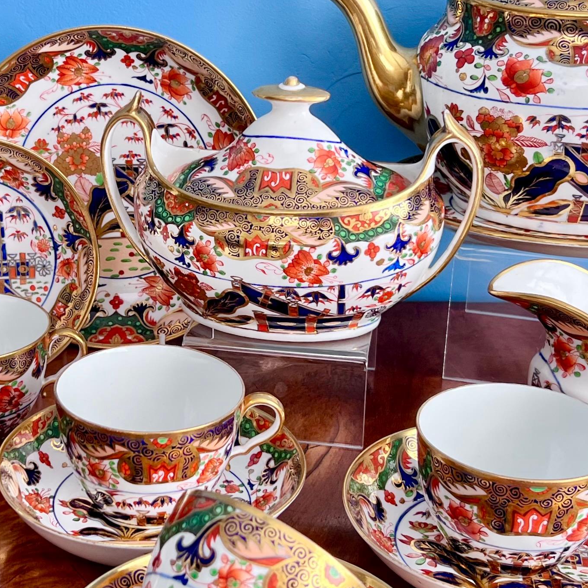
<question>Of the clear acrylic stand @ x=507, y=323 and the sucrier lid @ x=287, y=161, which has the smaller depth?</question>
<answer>the sucrier lid</answer>
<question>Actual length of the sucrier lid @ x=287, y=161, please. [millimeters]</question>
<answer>99mm</answer>
